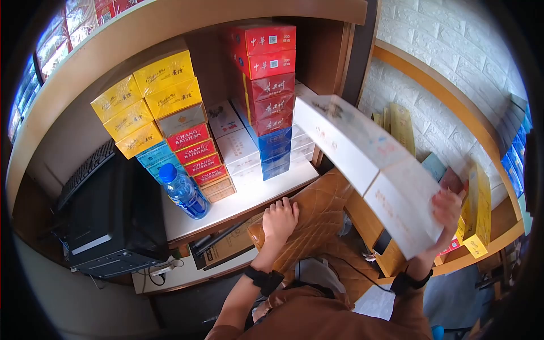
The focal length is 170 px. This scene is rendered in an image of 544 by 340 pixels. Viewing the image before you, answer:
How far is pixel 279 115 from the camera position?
362mm

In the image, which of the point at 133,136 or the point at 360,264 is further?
the point at 360,264

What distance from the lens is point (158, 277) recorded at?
0.747 meters

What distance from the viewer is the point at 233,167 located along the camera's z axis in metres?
0.426

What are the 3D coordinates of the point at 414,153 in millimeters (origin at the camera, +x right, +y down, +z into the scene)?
(403, -55, 367)

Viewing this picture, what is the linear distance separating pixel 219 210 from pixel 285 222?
0.208m

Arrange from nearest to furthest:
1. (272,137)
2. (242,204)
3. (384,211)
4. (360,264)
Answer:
(384,211), (272,137), (242,204), (360,264)

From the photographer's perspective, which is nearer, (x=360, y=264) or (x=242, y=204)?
(x=242, y=204)

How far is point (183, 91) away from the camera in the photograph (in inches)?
8.87

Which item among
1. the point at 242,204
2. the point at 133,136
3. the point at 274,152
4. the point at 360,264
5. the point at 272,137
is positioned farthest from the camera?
the point at 360,264

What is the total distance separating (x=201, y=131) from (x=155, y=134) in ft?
0.298

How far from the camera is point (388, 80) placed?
530mm

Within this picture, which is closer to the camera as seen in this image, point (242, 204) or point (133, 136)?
point (133, 136)

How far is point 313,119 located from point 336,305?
39.5cm

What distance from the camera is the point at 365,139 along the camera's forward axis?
7.71 inches

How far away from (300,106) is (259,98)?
0.091 metres

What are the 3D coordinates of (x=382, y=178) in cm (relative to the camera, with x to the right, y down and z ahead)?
(11.7, 0.7, 15.8)

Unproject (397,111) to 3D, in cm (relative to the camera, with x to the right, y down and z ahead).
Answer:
(45.1, -22.1, 47.8)

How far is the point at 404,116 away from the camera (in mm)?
454

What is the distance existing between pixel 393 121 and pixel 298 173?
1.236 feet

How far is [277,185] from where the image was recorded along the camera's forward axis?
56.9cm

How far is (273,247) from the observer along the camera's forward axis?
0.357m

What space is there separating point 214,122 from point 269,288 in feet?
1.571
